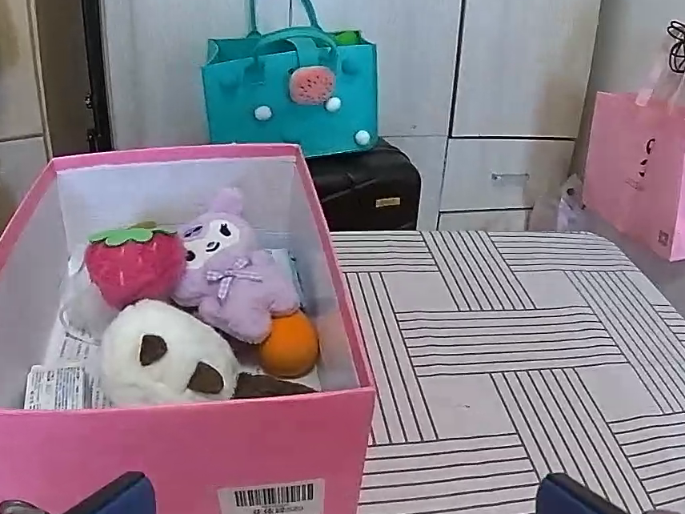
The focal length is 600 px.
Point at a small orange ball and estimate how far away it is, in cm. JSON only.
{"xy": [289, 353], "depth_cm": 38.1}
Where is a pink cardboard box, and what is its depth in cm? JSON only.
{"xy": [205, 454], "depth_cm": 24.3}
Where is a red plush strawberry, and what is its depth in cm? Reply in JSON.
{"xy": [134, 263], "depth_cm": 33.5}
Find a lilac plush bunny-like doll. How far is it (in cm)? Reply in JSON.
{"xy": [236, 284], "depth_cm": 36.9}
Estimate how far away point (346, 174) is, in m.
1.01
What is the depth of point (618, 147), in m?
1.04
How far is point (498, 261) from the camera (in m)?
0.55
